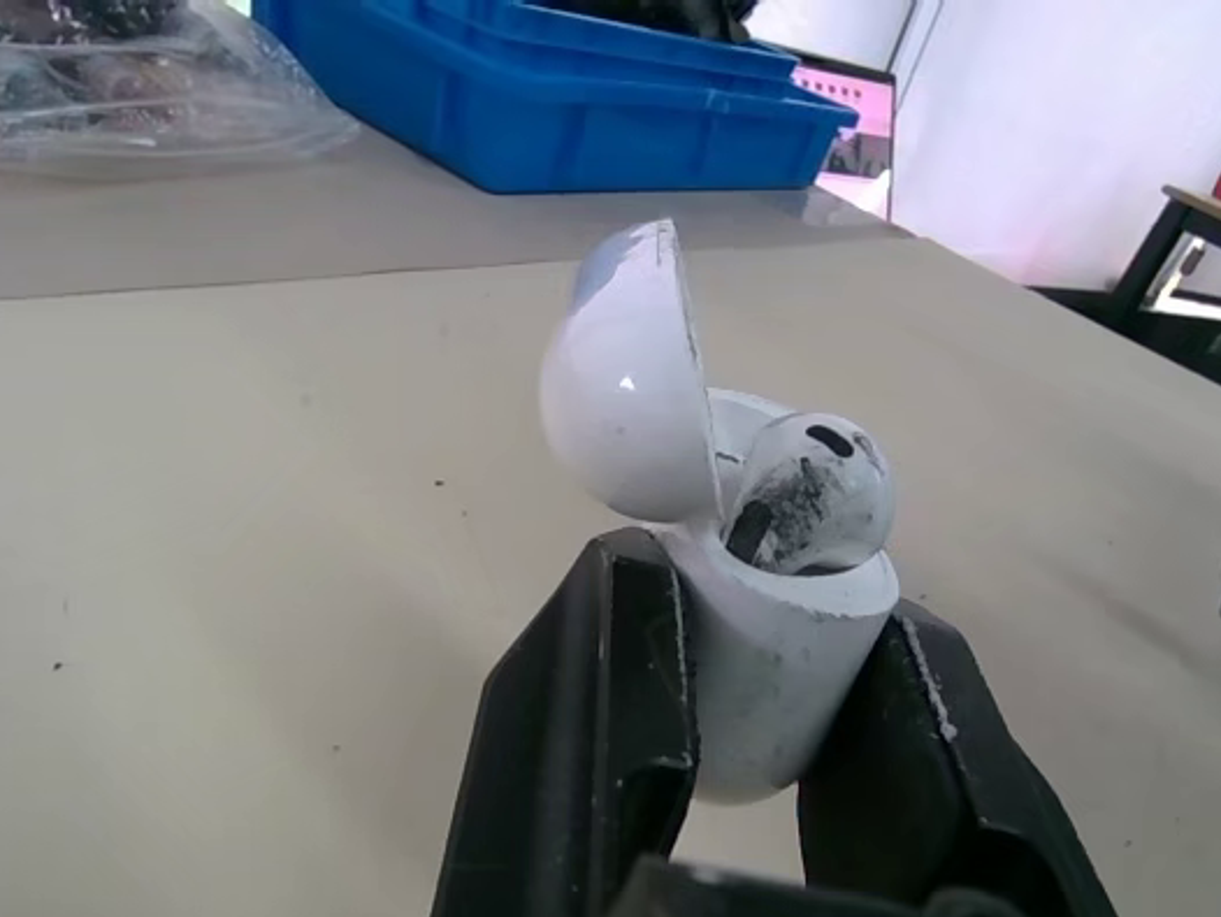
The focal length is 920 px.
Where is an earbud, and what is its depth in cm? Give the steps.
Position in the image: (815, 497)
Opposite edges: (796, 572), (838, 419)
Apparent span = √((838 − 796)² + (572 − 419)²) = 159 px
Physical span ≈ 1.3 cm
Depth = focal length × physical span / apparent span = 920 × 1.3 / 159 = 7.5 cm
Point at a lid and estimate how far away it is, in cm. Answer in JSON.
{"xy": [625, 412], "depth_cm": 6.7}
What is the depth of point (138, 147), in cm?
31.3
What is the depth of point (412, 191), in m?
0.408
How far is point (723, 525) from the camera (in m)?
0.075
